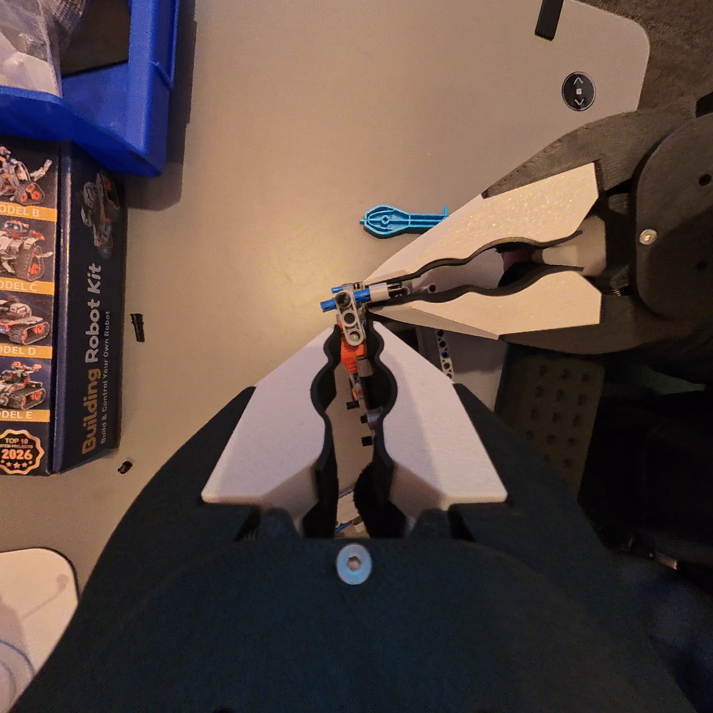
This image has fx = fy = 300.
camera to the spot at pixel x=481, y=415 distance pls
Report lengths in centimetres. Roughly 8.3 centimetres.
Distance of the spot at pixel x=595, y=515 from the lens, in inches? Roughly 12.4 inches.
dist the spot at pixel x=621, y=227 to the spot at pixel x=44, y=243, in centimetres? Roughly 32.0 centimetres.
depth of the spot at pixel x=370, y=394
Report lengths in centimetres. Roughly 14.0 centimetres.
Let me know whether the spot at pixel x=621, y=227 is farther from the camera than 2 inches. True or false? True.
